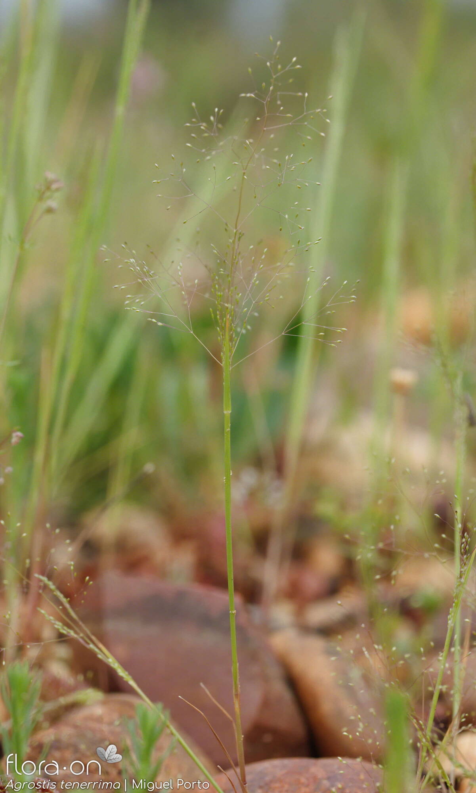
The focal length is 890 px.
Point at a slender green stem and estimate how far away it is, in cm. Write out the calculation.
Pixel: (229, 539)
Edges: (226, 317), (245, 783)
Size in the image = √((245 - 226)² + (783 - 317)²) = 466 px
Actual size ≈ 10.0 cm
Depth = focal length × actual size / size in the image = 890 × 10.0 / 466 = 19.1 cm
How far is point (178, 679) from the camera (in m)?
0.285
